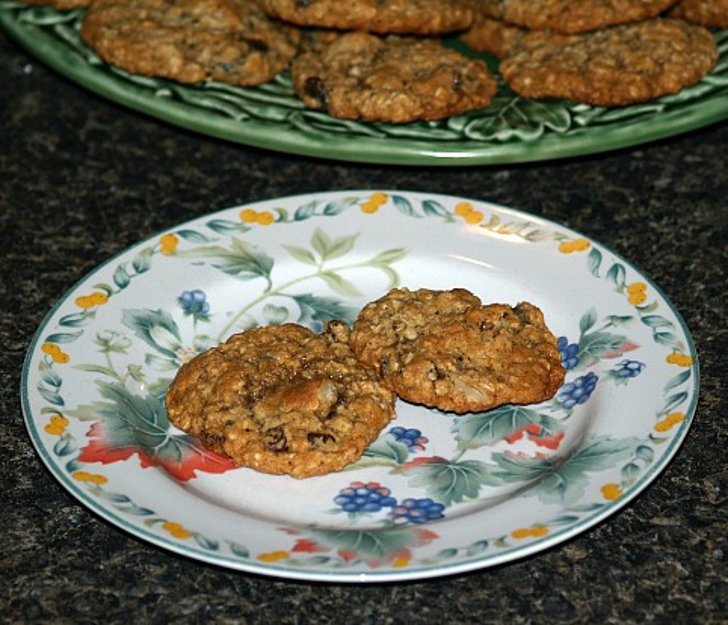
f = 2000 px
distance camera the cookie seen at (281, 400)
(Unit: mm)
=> 595 mm.
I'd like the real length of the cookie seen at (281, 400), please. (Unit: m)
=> 0.068 m.
